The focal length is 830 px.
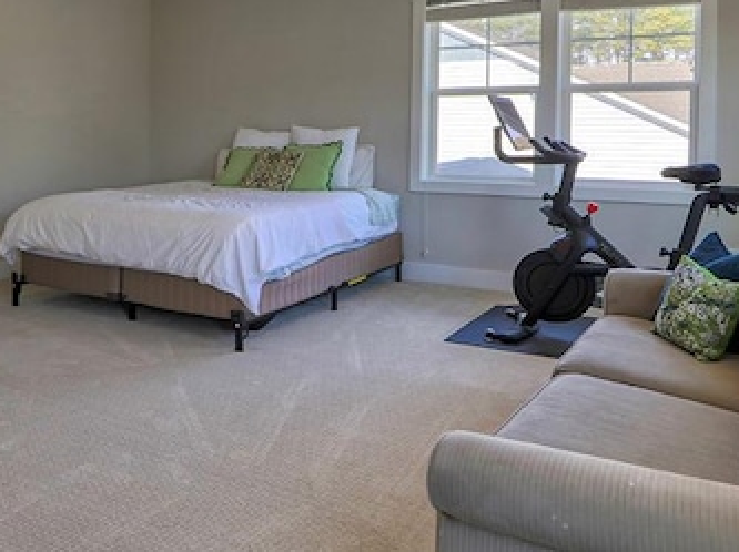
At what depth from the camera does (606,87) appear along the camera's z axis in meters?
5.52

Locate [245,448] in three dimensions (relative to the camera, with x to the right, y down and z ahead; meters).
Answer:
(-0.46, 0.64, 3.01)

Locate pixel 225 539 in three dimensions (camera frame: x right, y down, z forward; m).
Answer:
(-0.41, 0.76, 2.32)

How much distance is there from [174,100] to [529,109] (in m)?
3.17

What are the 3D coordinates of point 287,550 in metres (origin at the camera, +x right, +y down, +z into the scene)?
(-0.23, 0.77, 2.27)

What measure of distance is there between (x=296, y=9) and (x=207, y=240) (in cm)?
285

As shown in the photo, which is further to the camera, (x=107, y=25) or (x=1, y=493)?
(x=107, y=25)

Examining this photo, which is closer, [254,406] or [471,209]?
[254,406]

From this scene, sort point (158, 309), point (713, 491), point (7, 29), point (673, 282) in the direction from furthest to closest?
point (7, 29)
point (158, 309)
point (673, 282)
point (713, 491)

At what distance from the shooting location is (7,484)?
264 cm

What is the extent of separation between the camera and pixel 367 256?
5.72 meters

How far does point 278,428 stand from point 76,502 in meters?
0.90

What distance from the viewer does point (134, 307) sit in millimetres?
5064

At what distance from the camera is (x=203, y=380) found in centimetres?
382

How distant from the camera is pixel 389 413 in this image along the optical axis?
343 cm

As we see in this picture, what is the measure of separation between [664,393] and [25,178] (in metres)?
5.30

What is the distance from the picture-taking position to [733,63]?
516 cm

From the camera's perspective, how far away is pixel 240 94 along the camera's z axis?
6.87 metres

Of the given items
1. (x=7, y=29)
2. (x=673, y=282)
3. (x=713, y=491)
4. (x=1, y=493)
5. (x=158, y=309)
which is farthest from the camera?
(x=7, y=29)

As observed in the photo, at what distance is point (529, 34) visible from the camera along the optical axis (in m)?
5.76

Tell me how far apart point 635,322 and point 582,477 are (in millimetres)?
1941

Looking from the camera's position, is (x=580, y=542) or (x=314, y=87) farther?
(x=314, y=87)

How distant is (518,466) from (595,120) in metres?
4.51
